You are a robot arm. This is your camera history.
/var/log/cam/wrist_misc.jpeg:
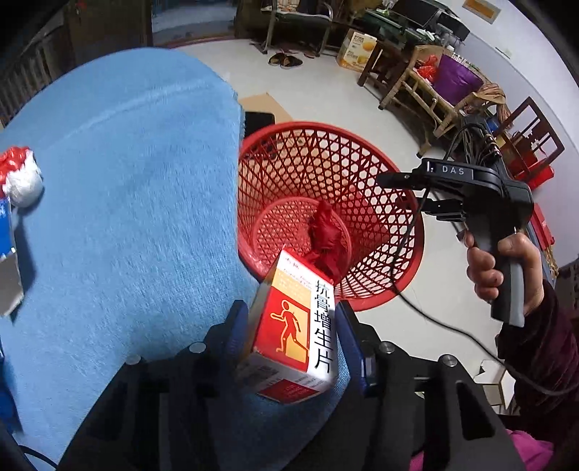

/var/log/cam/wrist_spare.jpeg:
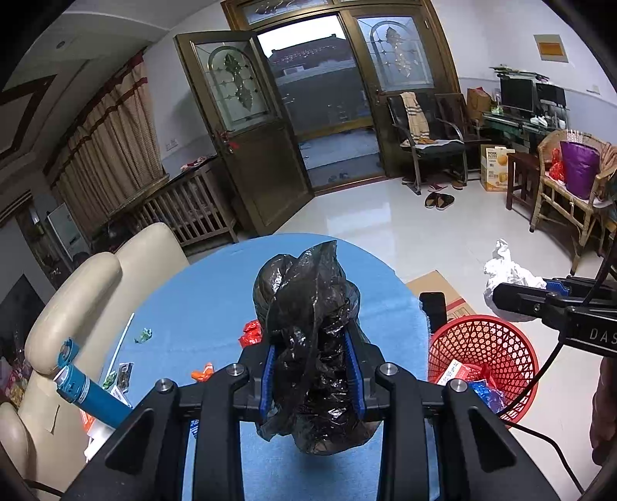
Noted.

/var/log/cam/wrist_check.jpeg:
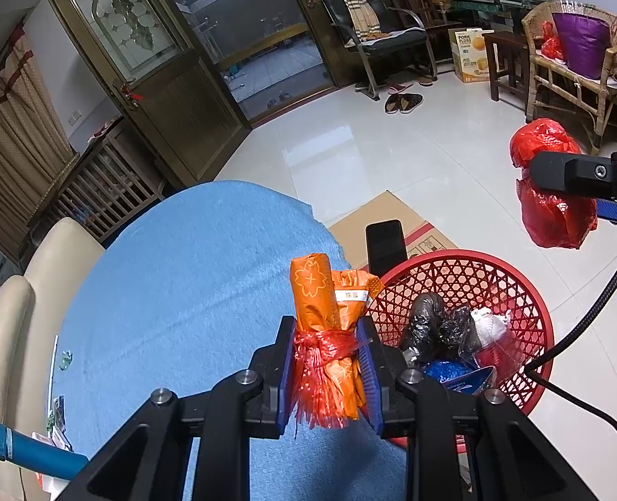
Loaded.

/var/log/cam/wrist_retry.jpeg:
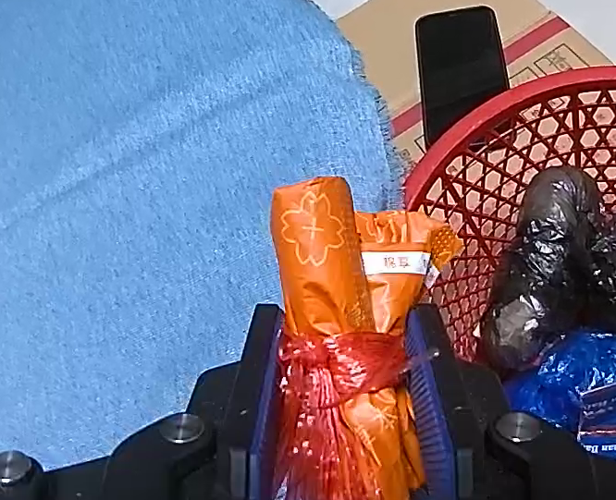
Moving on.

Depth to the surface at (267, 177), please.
The depth is 28 centimetres.
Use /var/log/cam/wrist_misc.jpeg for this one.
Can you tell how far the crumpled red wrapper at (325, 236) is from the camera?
I'd say 28 centimetres.
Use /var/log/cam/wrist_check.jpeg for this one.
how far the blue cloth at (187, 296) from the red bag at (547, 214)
The distance is about 47 centimetres.
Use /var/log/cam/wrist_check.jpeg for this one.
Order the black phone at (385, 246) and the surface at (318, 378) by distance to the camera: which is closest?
Closer: the surface at (318, 378)
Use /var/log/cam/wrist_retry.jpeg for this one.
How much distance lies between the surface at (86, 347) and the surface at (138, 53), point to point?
Best guess: 20 centimetres.
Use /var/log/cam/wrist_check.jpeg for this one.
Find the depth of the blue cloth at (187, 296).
It's roughly 43 centimetres from the lens.
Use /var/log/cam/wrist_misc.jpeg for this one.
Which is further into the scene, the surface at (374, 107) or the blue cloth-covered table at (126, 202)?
The surface at (374, 107) is farther.
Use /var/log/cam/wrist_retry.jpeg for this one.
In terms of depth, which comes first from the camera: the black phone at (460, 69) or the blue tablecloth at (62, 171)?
Should be the blue tablecloth.
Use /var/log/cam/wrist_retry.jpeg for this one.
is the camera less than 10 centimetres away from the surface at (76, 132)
no
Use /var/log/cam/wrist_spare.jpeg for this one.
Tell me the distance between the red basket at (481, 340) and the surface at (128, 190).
Around 370 centimetres, point to point.
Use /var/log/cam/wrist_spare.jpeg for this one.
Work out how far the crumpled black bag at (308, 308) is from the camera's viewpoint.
Maybe 9 centimetres.
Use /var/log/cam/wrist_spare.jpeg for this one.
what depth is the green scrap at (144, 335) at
56 centimetres or so.
